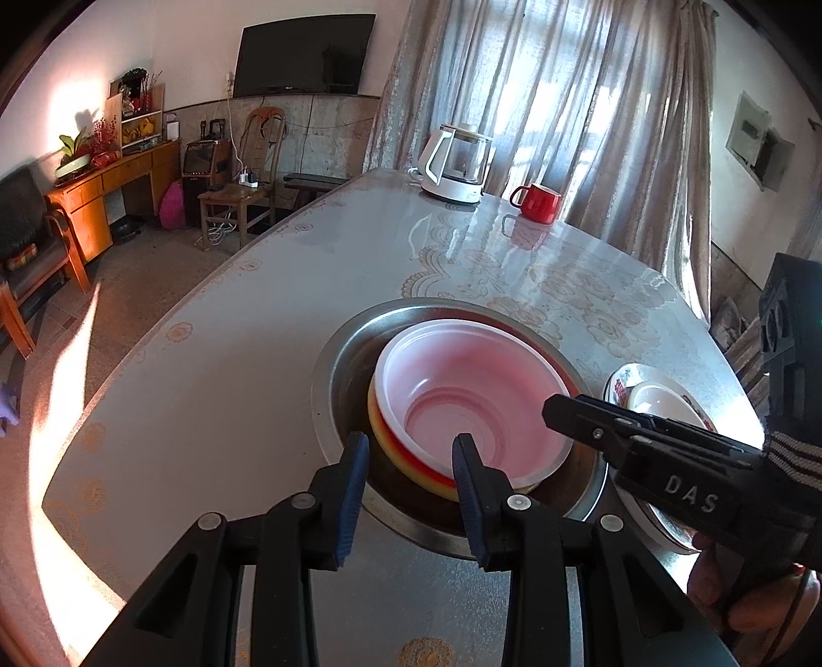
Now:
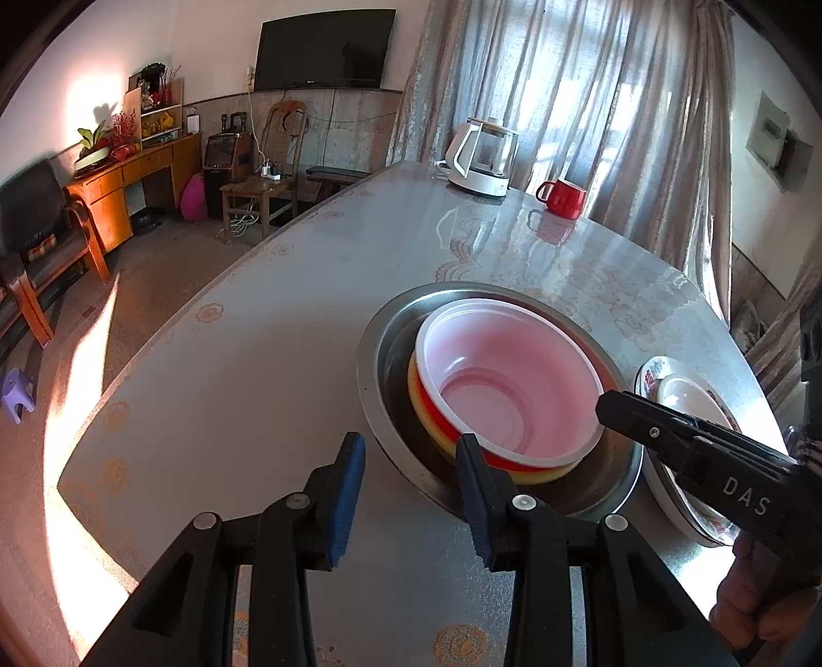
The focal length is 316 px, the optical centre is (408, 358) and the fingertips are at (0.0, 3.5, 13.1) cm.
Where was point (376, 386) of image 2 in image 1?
[330, 412]
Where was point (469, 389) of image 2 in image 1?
[438, 409]
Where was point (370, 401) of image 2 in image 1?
[323, 427]
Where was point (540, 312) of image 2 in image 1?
[505, 327]
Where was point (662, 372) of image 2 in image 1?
[634, 380]
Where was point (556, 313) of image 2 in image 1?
[521, 327]
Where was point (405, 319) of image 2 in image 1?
[362, 340]
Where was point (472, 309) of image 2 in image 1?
[435, 330]
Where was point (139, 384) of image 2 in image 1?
[114, 404]
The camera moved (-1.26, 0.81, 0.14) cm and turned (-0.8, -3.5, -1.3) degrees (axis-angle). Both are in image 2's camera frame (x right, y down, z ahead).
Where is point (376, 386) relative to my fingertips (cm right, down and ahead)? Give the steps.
Match in image 1: (330, 412)
Lens distortion: small
With the camera's turn undone = (330, 412) rotated by (0.8, 3.5, 1.3) degrees = (349, 405)
Disparity in x = 349 - 376 = -27 px
Pixels from centre = 349 - 408 = -59 px
Depth = (focal length * move right - pixels from centre * move ahead) / disparity = (316 * (-1.26) - (-59) * 0.14) / (-27) = (-398.16 - (-8.26)) / (-27) = -389.9 / (-27) = 14.4 cm
Right of the camera = (x - centre x) * depth / focal length = (376 - 408) * 14.4 / 316 = -1.5 cm
Down from the camera = (y - centre y) * depth / focal length = (386 - 358) * 14.4 / 316 = 1.3 cm
Offset = (right, down, depth) - fingertips = (-1.5, 1.3, 14.4) - (0.0, 3.5, 13.1) = (-1.5, -2.2, 1.3) cm
Between the fingers? no
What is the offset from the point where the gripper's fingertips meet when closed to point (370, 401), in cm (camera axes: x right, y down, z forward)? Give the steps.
Match in image 1: (323, 427)
Lens distortion: too large to triangulate
Estimated depth: about 13.8 cm
Right of the camera = (x - centre x) * depth / focal length = (370 - 408) * 13.8 / 316 = -1.7 cm
Down from the camera = (y - centre y) * depth / focal length = (401 - 358) * 13.8 / 316 = 1.9 cm
Offset = (right, down, depth) - fingertips = (-1.7, 1.9, 13.8) - (0.0, 3.5, 13.1) = (-1.7, -1.6, 0.7) cm
Between the fingers? maybe
